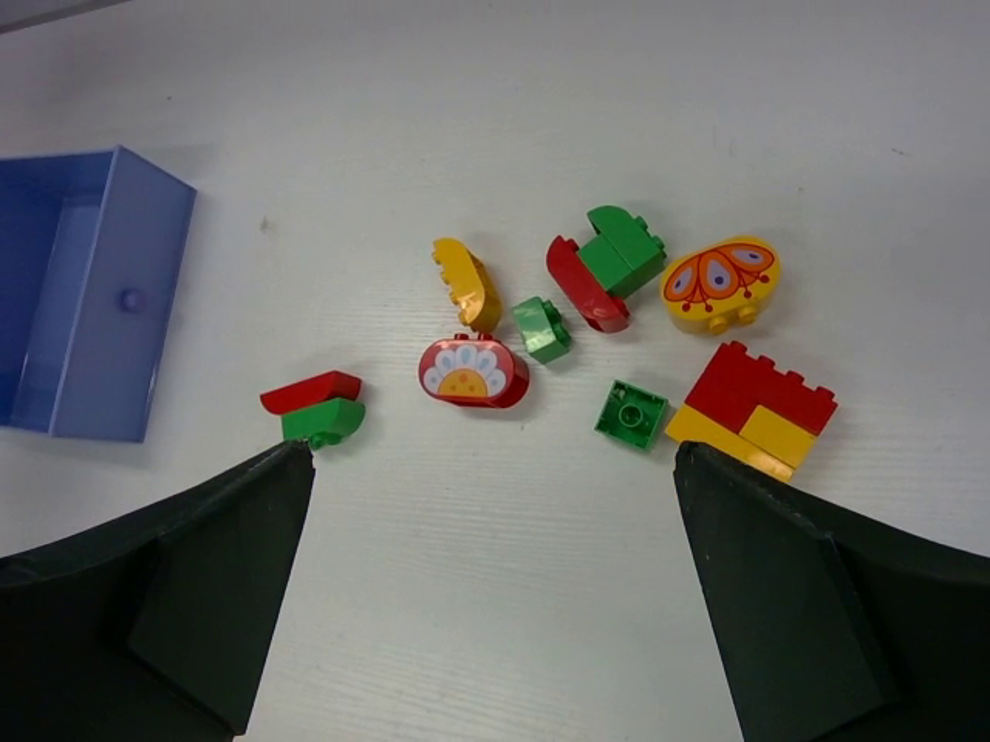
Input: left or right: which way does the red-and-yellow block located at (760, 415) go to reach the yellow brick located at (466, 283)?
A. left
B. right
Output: A.
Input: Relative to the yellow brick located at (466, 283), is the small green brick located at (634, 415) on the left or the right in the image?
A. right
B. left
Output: A.
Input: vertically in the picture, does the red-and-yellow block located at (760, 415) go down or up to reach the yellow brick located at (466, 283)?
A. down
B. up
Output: B.
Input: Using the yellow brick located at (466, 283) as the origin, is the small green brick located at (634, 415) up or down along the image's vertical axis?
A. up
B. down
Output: B.
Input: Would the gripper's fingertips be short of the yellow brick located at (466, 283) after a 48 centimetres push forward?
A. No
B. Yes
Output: A.
